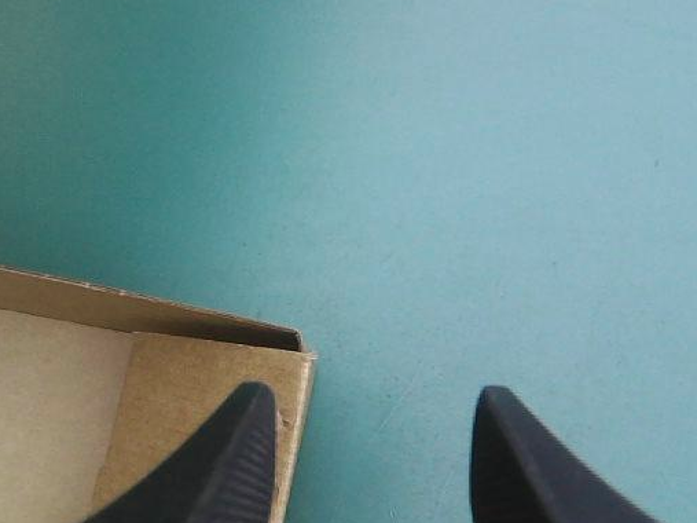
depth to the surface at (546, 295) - 14.6 in.
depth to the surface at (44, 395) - 13.4 in.
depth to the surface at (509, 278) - 14.7 in.
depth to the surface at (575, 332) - 14.5 in.
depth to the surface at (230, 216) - 14.6 in.
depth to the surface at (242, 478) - 3.8 in.
